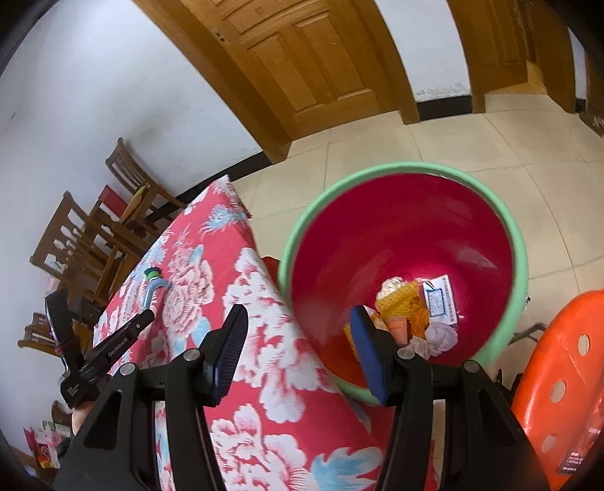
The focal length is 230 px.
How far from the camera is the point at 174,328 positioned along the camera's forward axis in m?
0.253

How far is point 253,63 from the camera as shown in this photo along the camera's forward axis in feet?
3.446

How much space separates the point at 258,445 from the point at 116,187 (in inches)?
98.28

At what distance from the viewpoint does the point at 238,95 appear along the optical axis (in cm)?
109.6

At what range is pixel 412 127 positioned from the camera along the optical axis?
40.82 inches

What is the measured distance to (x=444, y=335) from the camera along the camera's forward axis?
0.955 feet

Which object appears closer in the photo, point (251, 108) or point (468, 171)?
point (468, 171)

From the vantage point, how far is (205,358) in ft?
0.243

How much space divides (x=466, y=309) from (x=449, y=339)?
0.060 m

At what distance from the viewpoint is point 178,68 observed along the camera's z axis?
891mm

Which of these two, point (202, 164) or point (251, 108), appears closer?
point (251, 108)

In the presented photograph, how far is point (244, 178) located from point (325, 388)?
1.650 meters

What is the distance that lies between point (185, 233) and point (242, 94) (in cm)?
117.5

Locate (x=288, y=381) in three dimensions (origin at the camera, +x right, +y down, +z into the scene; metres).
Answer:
(-0.009, 0.098, 0.154)

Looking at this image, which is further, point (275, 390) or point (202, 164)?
point (202, 164)

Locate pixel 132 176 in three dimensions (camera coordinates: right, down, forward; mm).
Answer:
(-1433, -628, 1535)

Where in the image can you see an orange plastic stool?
(559, 378)

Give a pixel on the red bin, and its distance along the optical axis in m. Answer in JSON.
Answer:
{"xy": [378, 170], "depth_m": 0.248}

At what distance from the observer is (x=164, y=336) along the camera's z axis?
25.6 cm
